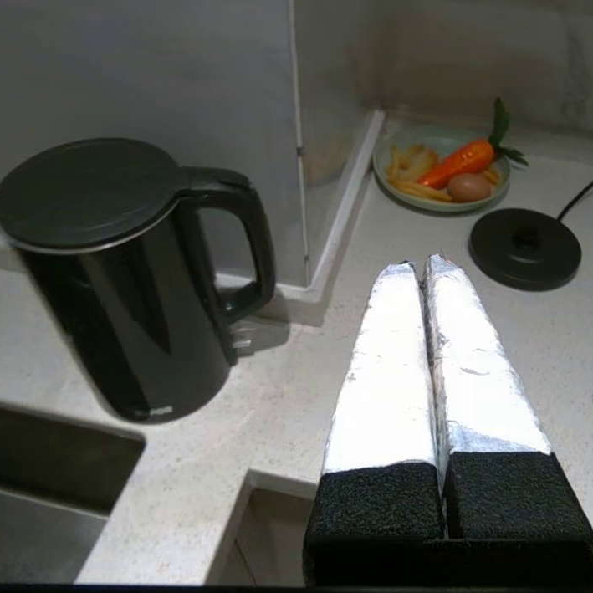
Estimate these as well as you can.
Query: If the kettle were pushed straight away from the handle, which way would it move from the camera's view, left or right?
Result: left
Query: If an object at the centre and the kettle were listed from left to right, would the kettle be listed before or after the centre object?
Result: before
